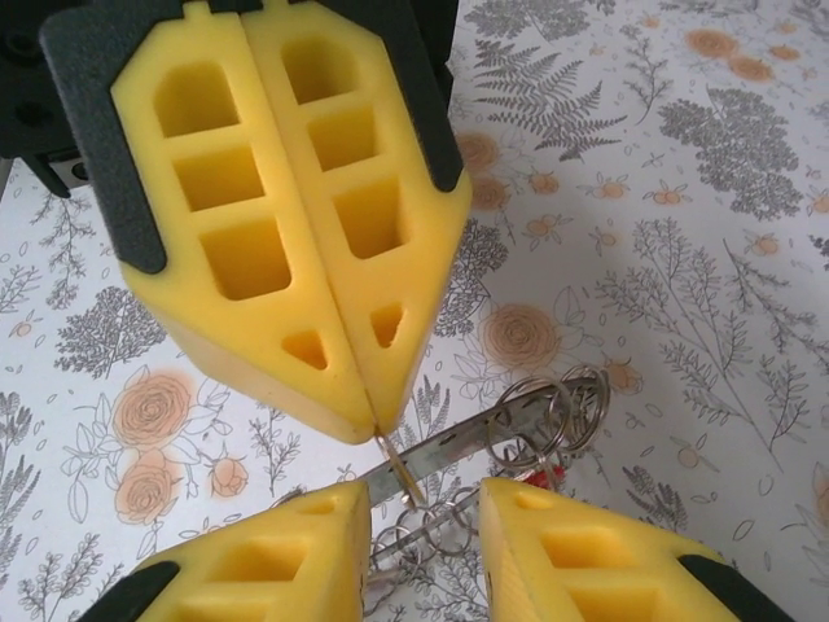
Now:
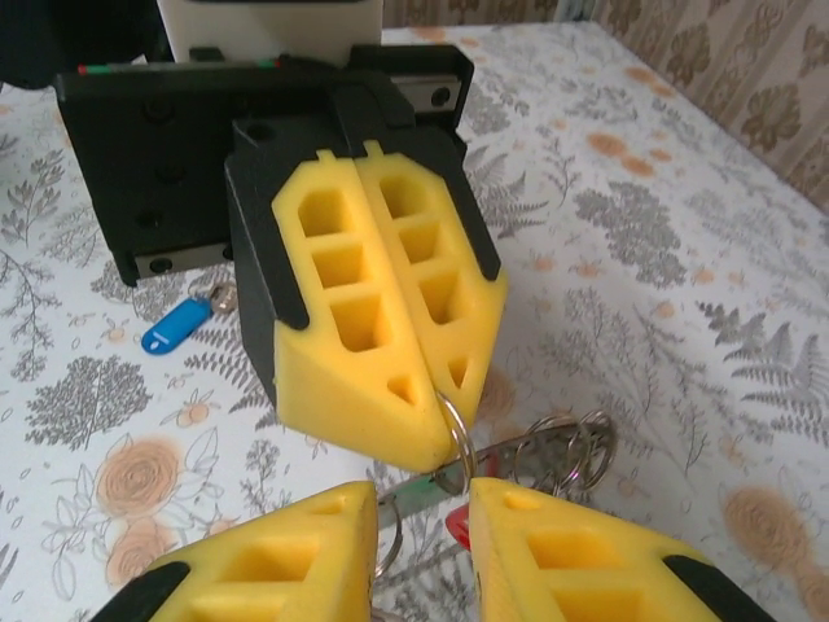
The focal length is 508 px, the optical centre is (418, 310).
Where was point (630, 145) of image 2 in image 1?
[743, 43]
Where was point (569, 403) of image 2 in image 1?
[626, 354]
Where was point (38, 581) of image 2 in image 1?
[56, 501]
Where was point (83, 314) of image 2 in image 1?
hidden
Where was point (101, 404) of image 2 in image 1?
[124, 335]
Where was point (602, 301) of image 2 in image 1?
[683, 234]
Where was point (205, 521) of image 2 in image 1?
[211, 458]
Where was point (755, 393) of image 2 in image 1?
out of view
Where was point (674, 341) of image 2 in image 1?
[774, 284]
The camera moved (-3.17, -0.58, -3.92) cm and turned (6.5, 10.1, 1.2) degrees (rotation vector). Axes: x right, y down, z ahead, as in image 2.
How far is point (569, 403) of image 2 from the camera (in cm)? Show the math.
In image 1: (626, 354)
Lens distortion: small
Corrected for the turn = (626, 354) rotated by (-6.5, -10.1, -1.2) degrees = (531, 406)
Disparity in x = 531 - 569 = -38 px
Pixels from centre = 531 - 418 = 113 px
Depth = (focal length * move right - pixels from centre * move ahead) / disparity = (508 * (-3.17) - 113 * (-3.92)) / (-38) = (-1610.36 - (-442.96)) / (-38) = -1167.4 / (-38) = 30.7 cm
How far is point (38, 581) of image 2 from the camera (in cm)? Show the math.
In image 1: (56, 501)
Lens distortion: small
Corrected for the turn = (56, 501) rotated by (-6.5, -10.1, -1.2) degrees = (-123, 620)
Disparity in x = -123 - 38 = -161 px
Pixels from centre = -123 - 418 = -541 px
Depth = (focal length * move right - pixels from centre * move ahead) / disparity = (508 * (-3.17) - (-541) * (-3.92)) / (-161) = (-1610.36 - 2120.72) / (-161) = -3731.08 / (-161) = 23.2 cm
